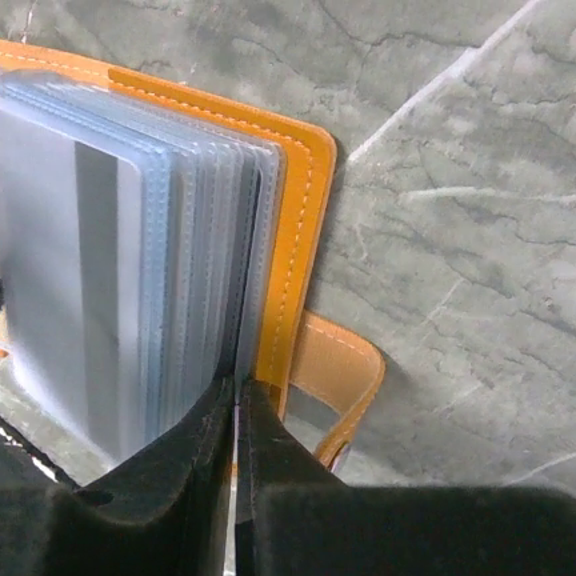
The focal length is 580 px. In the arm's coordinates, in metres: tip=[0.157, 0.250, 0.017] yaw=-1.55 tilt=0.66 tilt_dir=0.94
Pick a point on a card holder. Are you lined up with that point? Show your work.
Card holder: pixel (312, 356)
Going straight down, the gripper lands at: (251, 376)
Error right in the picture: about 0.018 m
Error up in the picture: about 0.013 m
Picture right, in the arm's axes = (cos(yaw), sin(yaw)) = (cos(-1.55), sin(-1.55)) = (0.021, -1.000)
Picture up, in the arm's axes = (-sin(yaw), cos(yaw)) = (1.000, 0.021)
Move = error right * picture right + error up * picture up = 0.018 * (0.021, -1.000) + 0.013 * (1.000, 0.021) = (0.013, -0.018) m
New position = tip + move = (0.157, 0.250) + (0.013, -0.018) = (0.170, 0.232) m
Distance to move = sqrt(0.013^2 + (-0.018)^2) = 0.022 m
Lined up (within 0.02 m)? 0.022 >= 0.02, so no
